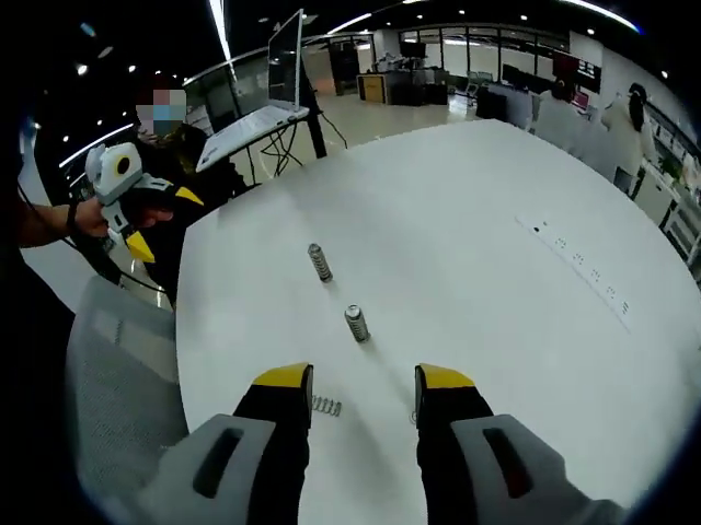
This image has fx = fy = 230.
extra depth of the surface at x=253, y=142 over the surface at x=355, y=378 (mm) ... 185
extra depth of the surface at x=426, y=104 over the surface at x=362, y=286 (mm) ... 3550
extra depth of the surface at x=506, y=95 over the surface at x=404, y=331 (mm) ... 2409
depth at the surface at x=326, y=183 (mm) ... 461
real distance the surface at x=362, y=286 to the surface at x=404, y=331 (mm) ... 79
